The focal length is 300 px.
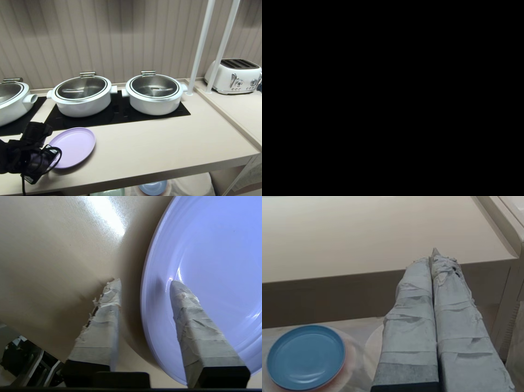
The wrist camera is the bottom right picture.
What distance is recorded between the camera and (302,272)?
1.334 ft

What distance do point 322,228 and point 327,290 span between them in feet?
0.417

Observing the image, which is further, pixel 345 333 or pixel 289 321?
pixel 345 333

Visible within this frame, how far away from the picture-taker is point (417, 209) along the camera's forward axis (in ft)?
1.728

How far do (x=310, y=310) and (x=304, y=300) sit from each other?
2.4 centimetres

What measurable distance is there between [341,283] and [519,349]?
1.794 feet

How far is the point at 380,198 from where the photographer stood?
56.0 centimetres

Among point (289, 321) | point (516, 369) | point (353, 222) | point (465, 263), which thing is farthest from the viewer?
point (516, 369)

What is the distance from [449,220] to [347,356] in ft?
1.520

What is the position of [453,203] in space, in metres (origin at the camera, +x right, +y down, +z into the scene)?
(0.111, -0.166, 0.538)

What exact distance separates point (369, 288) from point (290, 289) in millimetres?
106

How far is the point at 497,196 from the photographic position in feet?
1.670

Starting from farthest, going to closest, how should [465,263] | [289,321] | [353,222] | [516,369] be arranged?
[516,369] > [353,222] > [289,321] > [465,263]

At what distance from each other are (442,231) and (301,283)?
229mm

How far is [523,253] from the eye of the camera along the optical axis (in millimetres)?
412

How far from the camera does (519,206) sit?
52.5cm

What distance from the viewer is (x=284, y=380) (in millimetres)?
741

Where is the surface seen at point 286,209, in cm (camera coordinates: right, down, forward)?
(-19.1, -15.1, 53.7)

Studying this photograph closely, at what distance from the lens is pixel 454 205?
53.5cm

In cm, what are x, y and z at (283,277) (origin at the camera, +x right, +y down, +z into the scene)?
(-14.5, -2.3, 40.1)

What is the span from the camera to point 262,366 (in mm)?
781

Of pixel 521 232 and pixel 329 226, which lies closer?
pixel 521 232

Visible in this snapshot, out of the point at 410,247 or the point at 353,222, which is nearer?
the point at 410,247
